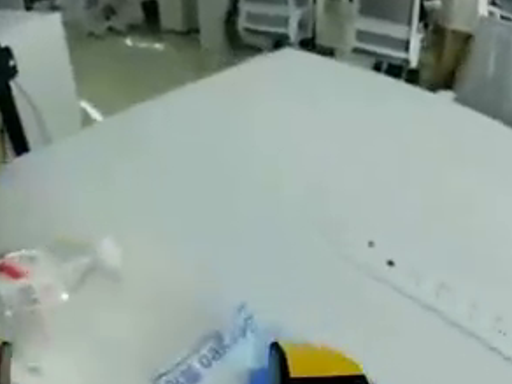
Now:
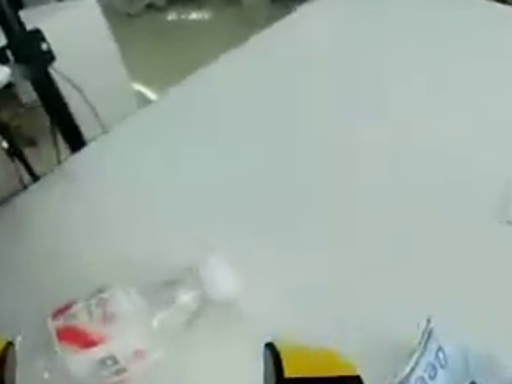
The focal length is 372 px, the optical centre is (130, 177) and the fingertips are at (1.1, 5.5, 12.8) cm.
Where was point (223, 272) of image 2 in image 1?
[112, 249]
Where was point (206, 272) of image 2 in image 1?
[100, 248]
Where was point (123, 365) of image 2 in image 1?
[38, 300]
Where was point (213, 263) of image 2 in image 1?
[105, 242]
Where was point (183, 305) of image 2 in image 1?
[81, 262]
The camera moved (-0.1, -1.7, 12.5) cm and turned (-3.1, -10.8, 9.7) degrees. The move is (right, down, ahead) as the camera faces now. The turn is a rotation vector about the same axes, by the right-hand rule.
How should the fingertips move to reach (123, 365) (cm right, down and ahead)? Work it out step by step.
In image 1: (38, 300)
Lens distortion: too large to triangulate
Estimated depth ≈ 20.1 cm
Right of the camera ≈ -0.4 cm
Down from the camera ≈ 11.2 cm
From the fingertips = (right, down, depth) - fingertips = (-0.4, 11.2, 20.1) - (1.1, 5.5, 12.8) = (-1.5, 5.7, 7.3) cm
Is that point where the fingertips would close? no
